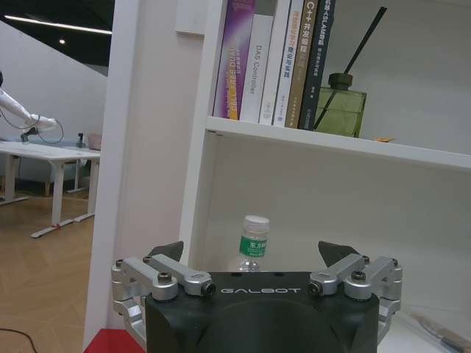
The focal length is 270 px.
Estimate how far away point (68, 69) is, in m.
3.839
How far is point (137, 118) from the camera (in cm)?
57.2
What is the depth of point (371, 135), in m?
0.555
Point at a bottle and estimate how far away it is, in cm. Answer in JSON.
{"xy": [252, 246], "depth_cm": 38.2}
